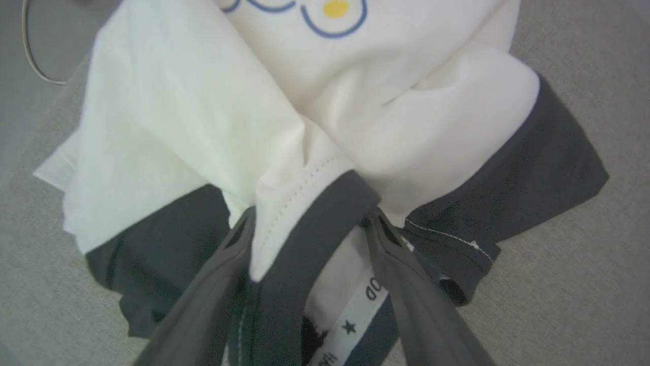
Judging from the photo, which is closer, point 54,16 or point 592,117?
point 592,117

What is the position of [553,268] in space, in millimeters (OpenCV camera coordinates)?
(144, 56, 150)

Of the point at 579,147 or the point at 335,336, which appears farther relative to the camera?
the point at 579,147

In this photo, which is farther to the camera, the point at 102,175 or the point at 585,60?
the point at 585,60

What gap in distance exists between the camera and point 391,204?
0.123m

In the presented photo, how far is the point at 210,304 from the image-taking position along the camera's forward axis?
0.062 m

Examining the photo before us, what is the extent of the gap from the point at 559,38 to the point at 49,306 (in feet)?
1.296

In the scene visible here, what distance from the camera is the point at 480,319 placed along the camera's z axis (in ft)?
0.472

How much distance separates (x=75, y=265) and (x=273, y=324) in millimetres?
148

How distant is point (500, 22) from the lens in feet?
0.377

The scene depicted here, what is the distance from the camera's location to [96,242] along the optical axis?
0.348 feet

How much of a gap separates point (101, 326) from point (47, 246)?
0.197 ft

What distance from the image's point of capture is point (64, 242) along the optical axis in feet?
0.472

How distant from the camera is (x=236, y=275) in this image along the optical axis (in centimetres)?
7.2

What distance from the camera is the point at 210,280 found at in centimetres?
6.7

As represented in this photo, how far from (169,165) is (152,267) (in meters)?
0.044

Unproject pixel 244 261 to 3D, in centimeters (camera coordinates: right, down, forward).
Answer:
(-2.4, 2.6, 7.7)
